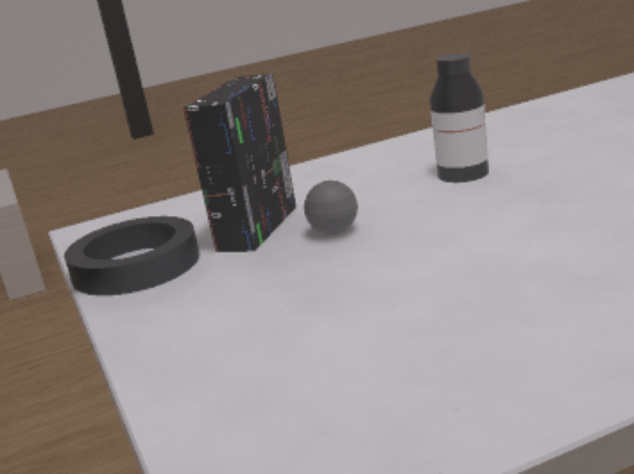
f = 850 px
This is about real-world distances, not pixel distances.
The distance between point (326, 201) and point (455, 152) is 15.3cm.
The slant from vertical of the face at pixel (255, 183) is 0°.
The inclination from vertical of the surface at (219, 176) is 0°.
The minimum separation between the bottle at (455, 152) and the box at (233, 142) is 13.6cm.
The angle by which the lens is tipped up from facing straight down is 68°.
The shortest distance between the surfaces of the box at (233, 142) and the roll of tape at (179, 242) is 1.3cm.
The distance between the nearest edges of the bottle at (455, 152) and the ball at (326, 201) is 11.4cm.
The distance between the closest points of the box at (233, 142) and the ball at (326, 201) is 3.4cm.
